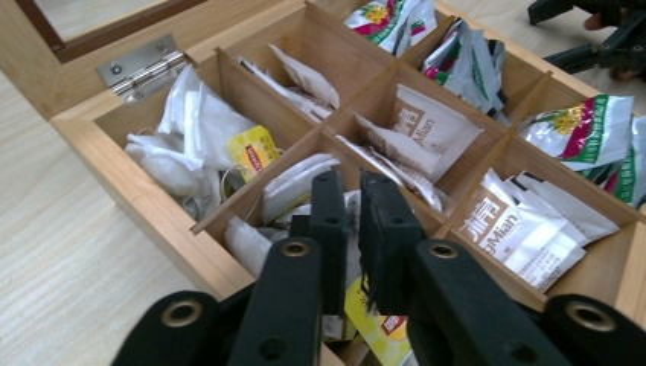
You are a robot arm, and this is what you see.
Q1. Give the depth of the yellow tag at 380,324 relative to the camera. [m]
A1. Depth: 0.093 metres.

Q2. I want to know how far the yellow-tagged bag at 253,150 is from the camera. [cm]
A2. Roughly 15.8 centimetres.

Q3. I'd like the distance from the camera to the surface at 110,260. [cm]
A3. The camera is 18.1 centimetres from the surface at 110,260.

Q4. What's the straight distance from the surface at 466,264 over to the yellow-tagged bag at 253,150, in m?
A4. Close to 0.115 metres.

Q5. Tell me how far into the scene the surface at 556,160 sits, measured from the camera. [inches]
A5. It's about 6.4 inches away.

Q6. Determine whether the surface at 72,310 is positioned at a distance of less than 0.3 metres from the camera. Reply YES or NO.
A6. YES.

